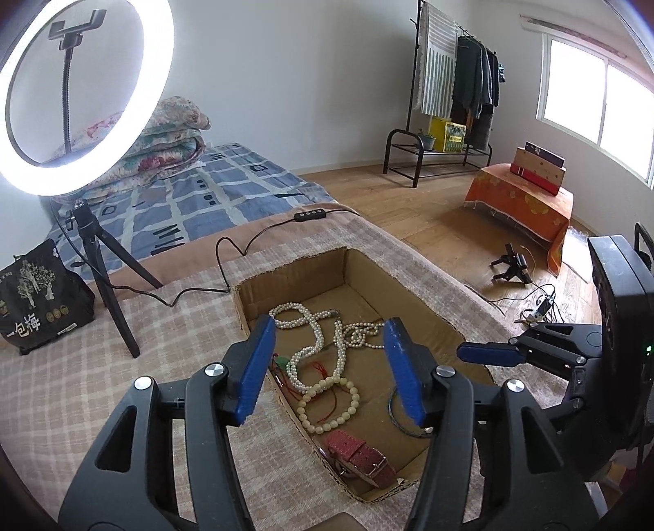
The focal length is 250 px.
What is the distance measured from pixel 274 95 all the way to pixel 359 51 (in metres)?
0.746

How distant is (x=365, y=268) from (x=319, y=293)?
0.239 ft

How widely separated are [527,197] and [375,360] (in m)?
1.444

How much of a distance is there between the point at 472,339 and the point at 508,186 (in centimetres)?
134.3

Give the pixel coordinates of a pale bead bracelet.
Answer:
[327,404]

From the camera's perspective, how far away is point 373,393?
232 millimetres

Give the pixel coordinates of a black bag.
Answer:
[39,302]

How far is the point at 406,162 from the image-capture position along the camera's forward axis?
2104 mm

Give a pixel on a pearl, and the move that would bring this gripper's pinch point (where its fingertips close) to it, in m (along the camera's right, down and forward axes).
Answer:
[399,417], offset (0.071, 0.123, 0.076)

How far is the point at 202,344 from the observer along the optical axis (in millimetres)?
268

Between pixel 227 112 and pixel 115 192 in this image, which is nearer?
pixel 115 192

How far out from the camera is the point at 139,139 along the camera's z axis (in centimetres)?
66.2

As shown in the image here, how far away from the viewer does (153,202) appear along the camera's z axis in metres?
0.634

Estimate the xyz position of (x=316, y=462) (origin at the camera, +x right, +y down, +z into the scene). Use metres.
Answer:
(-0.010, 0.185, 0.172)

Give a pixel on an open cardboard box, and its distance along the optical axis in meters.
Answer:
[395,300], 0.291 meters

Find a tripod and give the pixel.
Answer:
[92, 246]

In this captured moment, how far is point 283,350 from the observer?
0.881 feet

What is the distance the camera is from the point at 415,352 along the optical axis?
0.085m

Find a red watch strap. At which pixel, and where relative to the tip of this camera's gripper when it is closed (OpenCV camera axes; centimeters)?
[360, 456], offset (2.3, 10.4, 0.4)

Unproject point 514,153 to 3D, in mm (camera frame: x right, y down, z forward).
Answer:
(2185, -1224, 2174)

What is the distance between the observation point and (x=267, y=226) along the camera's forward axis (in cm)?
49.4

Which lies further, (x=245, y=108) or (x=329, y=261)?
(x=245, y=108)
